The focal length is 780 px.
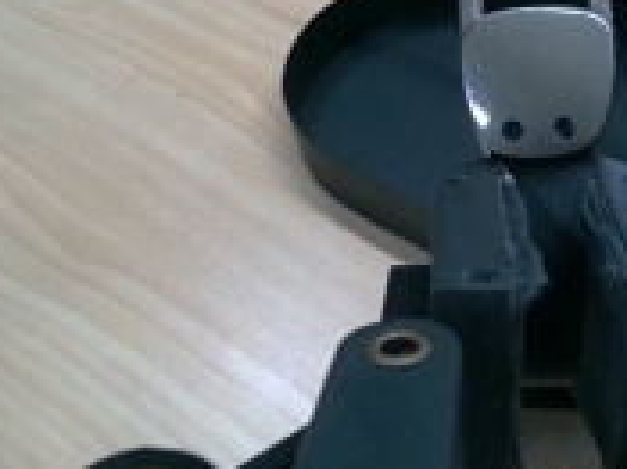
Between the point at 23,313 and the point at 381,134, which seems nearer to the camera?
the point at 23,313

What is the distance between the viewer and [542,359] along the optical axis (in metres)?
0.086

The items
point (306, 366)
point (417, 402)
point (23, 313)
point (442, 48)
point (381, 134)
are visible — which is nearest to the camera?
point (417, 402)

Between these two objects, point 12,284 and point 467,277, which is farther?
point 12,284

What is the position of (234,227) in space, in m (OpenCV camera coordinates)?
(-0.030, -0.003, 0.334)

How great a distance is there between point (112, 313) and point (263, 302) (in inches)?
2.26

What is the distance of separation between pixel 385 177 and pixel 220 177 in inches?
2.88

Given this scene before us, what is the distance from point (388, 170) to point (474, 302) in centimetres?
26.5

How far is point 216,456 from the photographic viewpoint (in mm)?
271

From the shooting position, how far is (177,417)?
0.931 feet

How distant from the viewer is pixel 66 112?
406 millimetres

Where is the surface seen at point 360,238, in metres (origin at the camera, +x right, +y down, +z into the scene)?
(0.020, 0.001, 0.317)

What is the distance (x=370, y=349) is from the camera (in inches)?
2.78

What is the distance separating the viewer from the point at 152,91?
1.323 ft

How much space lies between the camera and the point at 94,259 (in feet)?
1.110

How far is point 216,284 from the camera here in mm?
317

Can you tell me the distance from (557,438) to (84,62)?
38.8 centimetres
